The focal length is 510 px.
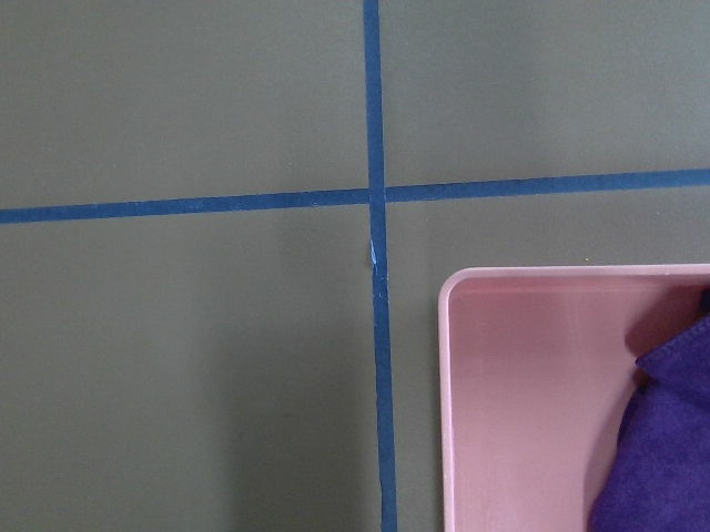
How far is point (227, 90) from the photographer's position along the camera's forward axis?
0.342 meters

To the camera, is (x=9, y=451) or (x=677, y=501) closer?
(x=677, y=501)

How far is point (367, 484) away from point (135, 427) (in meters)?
0.156

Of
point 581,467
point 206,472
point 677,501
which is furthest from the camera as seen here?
point 206,472

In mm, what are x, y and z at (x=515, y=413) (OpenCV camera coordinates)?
(96, 91, 311)

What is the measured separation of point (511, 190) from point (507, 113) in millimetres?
49

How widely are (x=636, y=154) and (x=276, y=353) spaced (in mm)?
256

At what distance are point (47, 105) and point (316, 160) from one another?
0.195m

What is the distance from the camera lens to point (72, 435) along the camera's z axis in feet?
1.123

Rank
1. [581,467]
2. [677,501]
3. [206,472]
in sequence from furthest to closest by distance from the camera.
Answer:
[206,472], [581,467], [677,501]

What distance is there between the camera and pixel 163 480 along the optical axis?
33.4 centimetres

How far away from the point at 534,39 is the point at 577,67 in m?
0.032

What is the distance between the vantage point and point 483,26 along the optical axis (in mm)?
327

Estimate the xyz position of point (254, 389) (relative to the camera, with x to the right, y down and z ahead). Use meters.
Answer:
(-0.066, 0.081, 0.331)

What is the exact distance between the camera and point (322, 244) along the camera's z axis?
331 mm

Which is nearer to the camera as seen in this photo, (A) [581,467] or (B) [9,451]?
(A) [581,467]

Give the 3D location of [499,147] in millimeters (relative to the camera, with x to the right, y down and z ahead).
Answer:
(90, -73, 322)

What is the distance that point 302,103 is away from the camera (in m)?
0.337

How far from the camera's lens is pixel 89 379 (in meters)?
0.343

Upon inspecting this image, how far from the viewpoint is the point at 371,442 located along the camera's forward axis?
1.059 ft

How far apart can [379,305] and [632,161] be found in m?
0.179

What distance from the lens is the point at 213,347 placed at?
33.5cm
